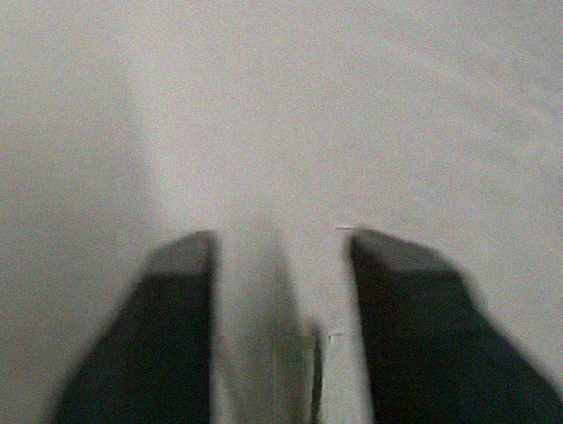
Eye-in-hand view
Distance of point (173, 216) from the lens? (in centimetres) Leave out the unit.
11.0
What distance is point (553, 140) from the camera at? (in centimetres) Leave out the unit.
25.9
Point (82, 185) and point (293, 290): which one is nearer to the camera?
point (82, 185)
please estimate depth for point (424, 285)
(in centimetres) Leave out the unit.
8.0
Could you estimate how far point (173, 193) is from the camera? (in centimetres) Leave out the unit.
11.2
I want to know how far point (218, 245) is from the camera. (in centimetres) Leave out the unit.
11.4
